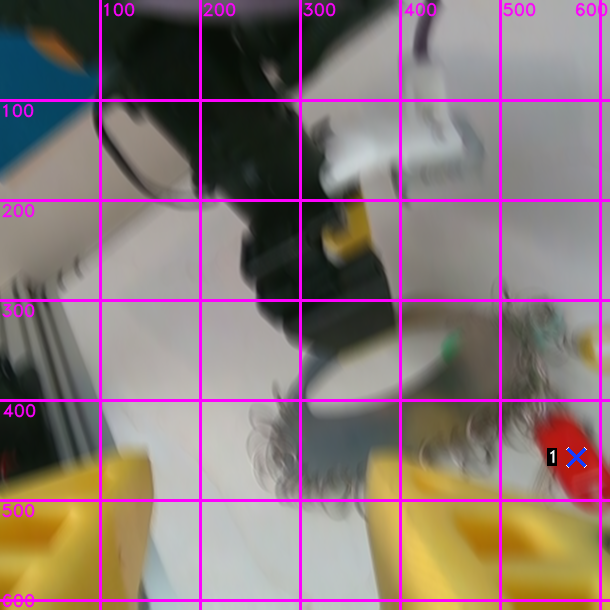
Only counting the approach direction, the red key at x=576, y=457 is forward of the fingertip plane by 12 centimetres.
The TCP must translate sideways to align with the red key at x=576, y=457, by 15 centimetres right.
